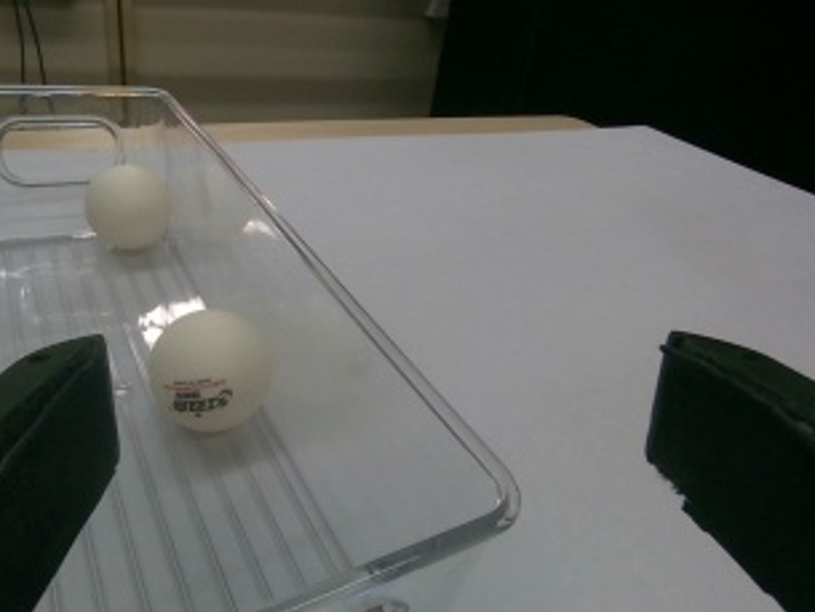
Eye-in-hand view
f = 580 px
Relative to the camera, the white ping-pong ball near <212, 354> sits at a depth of 6.9 inches.
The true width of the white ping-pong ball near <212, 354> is 1.5 inches.
